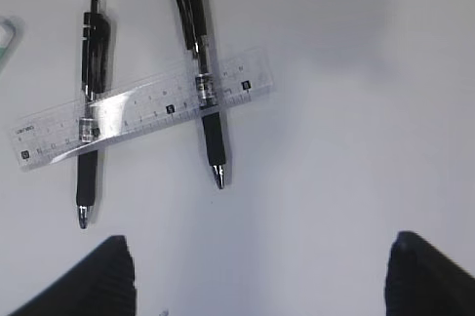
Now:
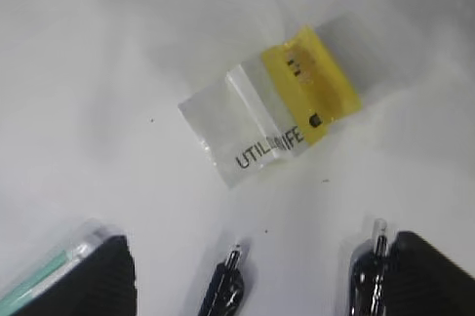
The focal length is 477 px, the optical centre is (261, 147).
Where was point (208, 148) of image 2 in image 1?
out of view
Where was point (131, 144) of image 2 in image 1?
out of view
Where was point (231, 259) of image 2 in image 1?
[92, 5]
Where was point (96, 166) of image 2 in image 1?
out of view
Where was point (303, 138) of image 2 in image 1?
out of view
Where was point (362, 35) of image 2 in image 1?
out of view
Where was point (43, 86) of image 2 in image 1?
out of view
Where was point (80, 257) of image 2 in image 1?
out of view
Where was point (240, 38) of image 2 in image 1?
out of view
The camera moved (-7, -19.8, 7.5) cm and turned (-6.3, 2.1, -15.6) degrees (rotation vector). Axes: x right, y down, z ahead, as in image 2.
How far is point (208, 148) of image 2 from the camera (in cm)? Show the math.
Same point in image 1: out of view, so can't triangulate
Depth by eye ~ 18.6 cm
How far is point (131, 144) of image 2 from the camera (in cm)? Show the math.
Same point in image 1: out of view, so can't triangulate
Depth by eye ~ 21.4 cm
